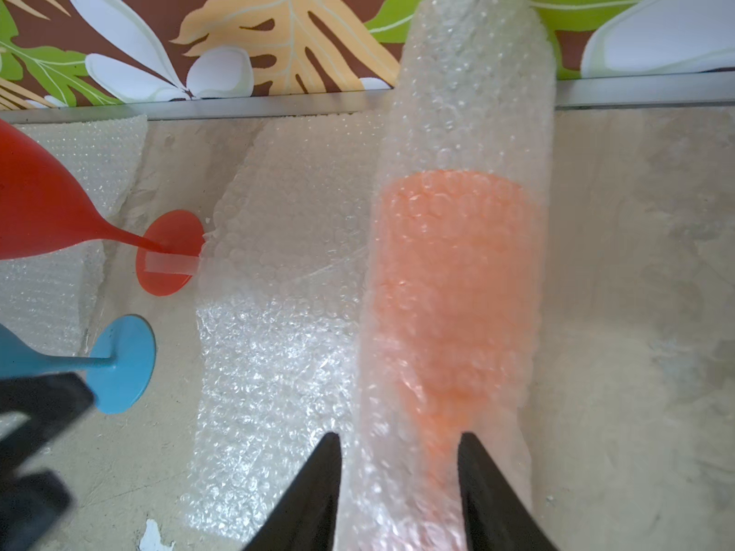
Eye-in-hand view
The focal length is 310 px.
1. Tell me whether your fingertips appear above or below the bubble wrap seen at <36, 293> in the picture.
Below
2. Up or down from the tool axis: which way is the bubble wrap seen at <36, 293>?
Down
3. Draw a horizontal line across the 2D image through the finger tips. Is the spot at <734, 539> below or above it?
Below
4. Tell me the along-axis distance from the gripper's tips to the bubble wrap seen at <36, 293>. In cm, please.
About 20.4 centimetres
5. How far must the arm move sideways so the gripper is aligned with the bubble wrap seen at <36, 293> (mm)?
364 millimetres left
